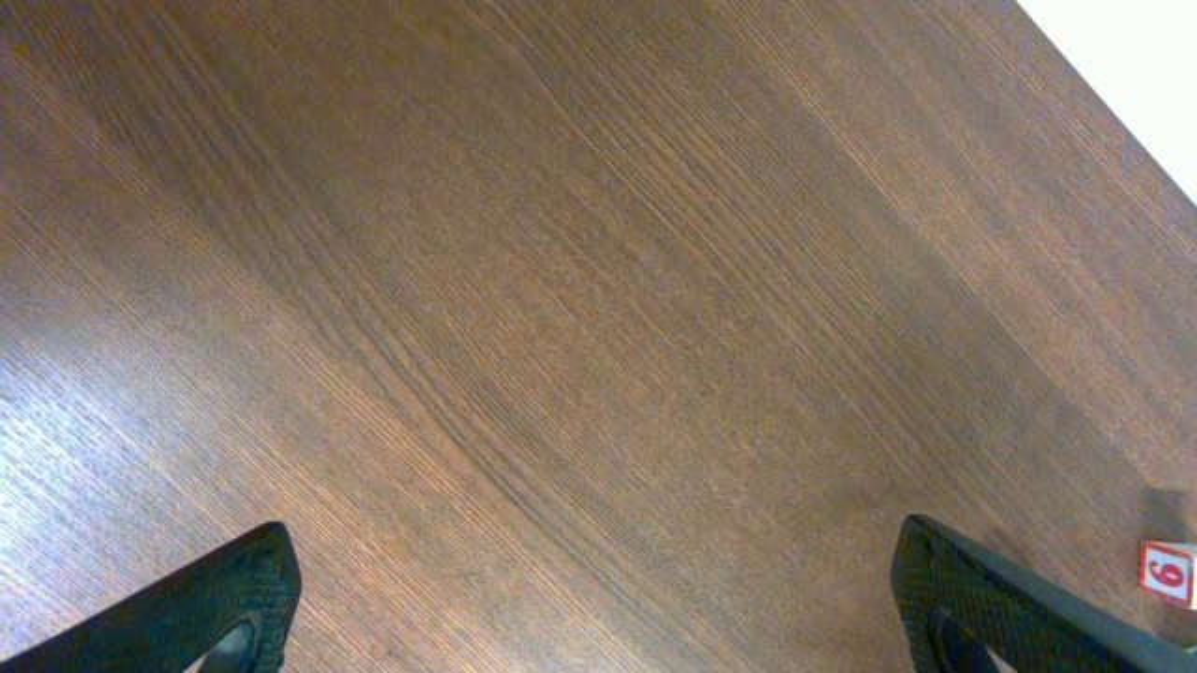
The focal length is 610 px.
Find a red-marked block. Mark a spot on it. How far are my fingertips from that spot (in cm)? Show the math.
Where the fingertips would meet: at (594, 553), depth ≈ 9.5 cm
Red-marked block: at (1169, 574), depth ≈ 34.6 cm
Ahead = object depth − fingertip depth = 34.6 − 9.5 = 25.1 cm
Right of the fingertips ≈ 32.8 cm
Down from the fingertips ≈ 10.2 cm
Distance = √(ahead² + right² + down²) = √(25.1² + 32.8² + 10.2²) = 42.5 cm
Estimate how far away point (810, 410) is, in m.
0.34
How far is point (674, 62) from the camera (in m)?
0.33
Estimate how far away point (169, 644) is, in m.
0.07
